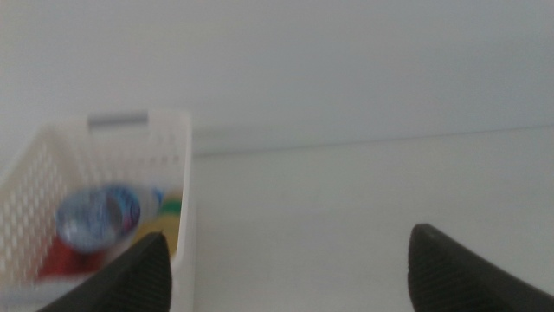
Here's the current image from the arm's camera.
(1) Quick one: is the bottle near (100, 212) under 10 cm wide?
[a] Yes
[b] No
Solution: [a] Yes
